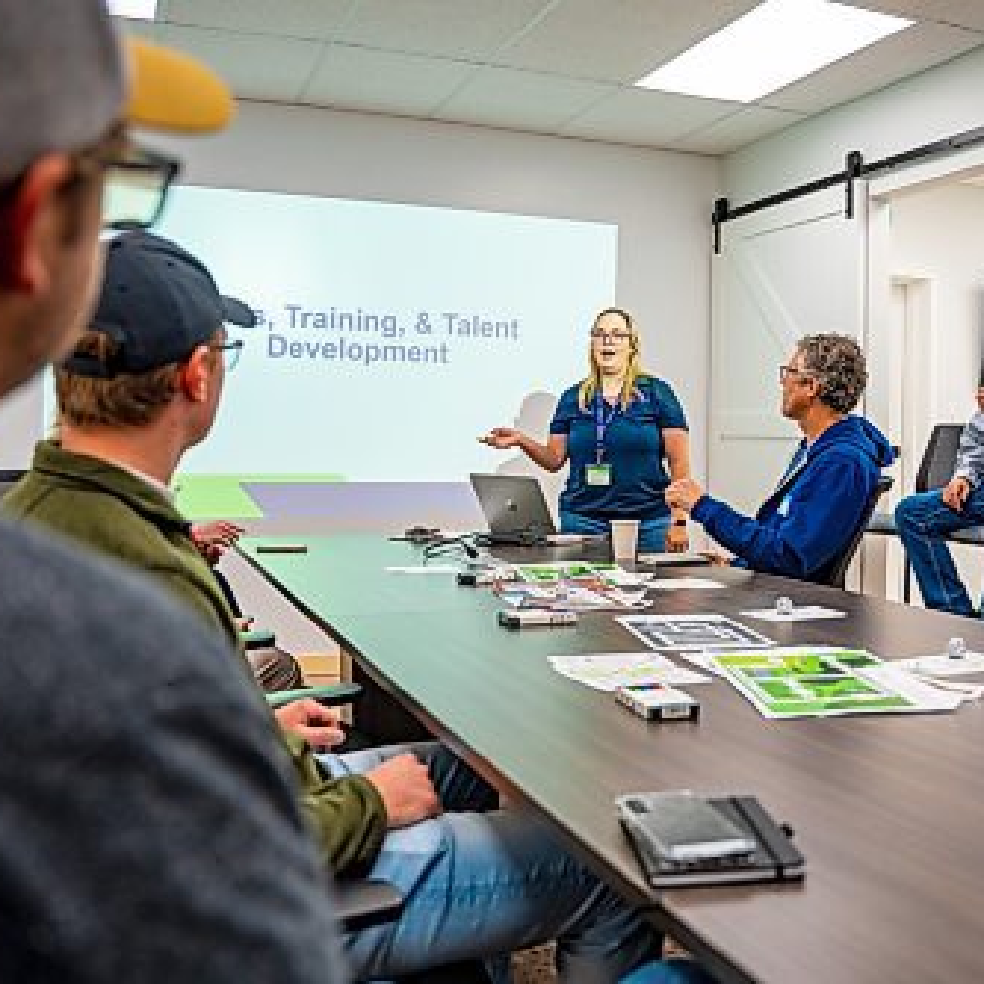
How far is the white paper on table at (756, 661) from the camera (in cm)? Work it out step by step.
Endpoints: (684, 656), (847, 652)
Actual size ≈ 26.3 cm
Size in the image = √((847 − 684)² + (656 − 652)²) = 163 px
Focal length ≈ 1180 px
Depth = focal length × actual size / size in the image = 1180 × 26.3 / 163 = 190.4 cm
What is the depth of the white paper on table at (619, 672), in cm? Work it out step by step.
Endpoints: (547, 658), (711, 678)
Actual size ≈ 25.4 cm
Size in the image = √((711 − 547)² + (678 − 658)²) = 165 px
Depth = focal length × actual size / size in the image = 1180 × 25.4 / 165 = 181.6 cm
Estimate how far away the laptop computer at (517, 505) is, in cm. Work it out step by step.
Endpoints: (470, 474), (555, 532)
Actual size ≈ 32.1 cm
Size in the image = √((555 − 470)² + (532 − 474)²) = 103 px
Depth = focal length × actual size / size in the image = 1180 × 32.1 / 103 = 367.7 cm
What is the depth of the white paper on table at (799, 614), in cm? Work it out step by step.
Endpoints: (743, 616), (842, 610)
Actual size ≈ 19.8 cm
Size in the image = √((842 − 743)² + (616 − 610)²) = 99 px
Depth = focal length × actual size / size in the image = 1180 × 19.8 / 99 = 236.0 cm
